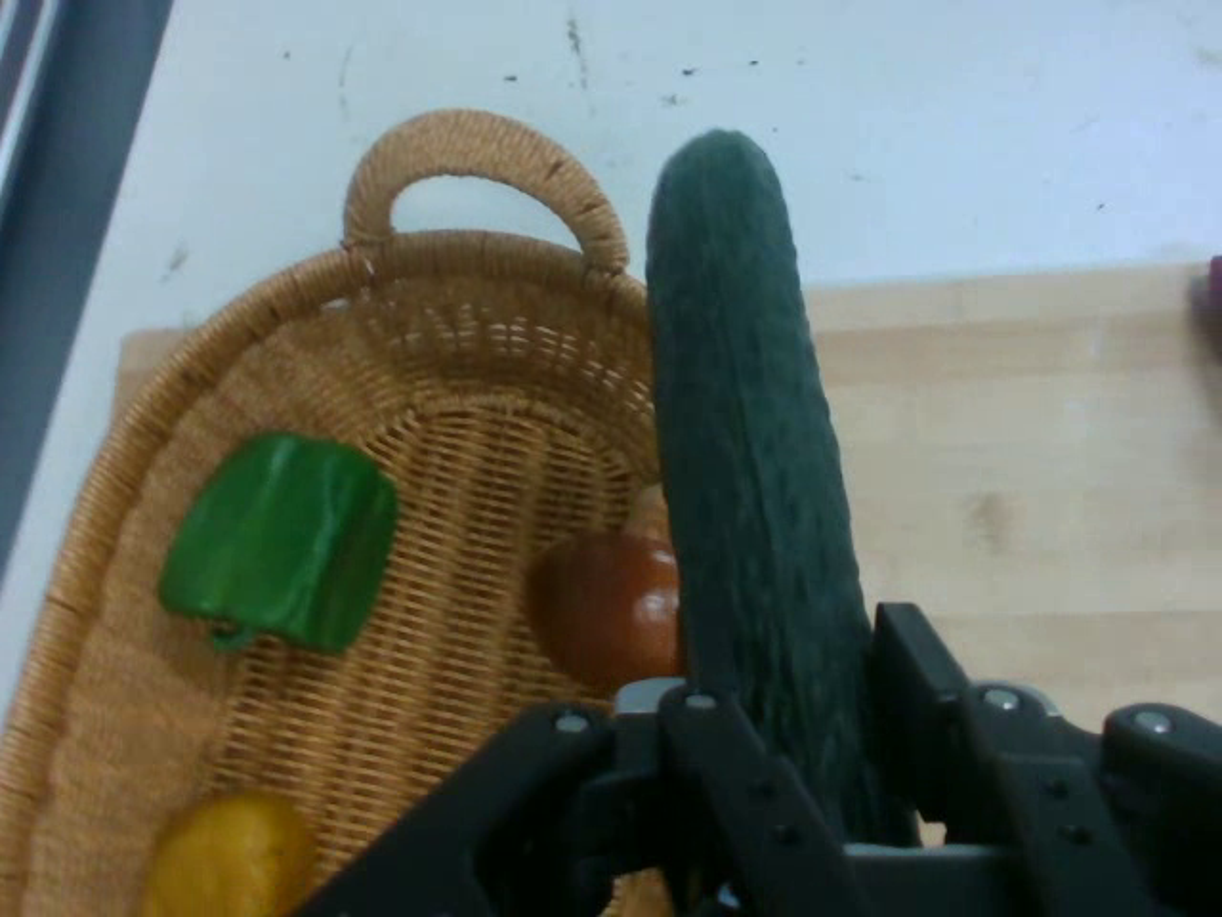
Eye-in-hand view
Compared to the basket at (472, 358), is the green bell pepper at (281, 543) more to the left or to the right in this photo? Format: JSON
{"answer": "left"}
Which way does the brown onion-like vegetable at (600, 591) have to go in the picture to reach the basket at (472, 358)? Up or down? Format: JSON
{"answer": "up"}
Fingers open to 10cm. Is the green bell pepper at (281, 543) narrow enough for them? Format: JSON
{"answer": true}
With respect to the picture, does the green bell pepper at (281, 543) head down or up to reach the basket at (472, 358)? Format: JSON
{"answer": "up"}
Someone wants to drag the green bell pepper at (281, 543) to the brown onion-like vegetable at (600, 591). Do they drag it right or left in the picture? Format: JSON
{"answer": "right"}
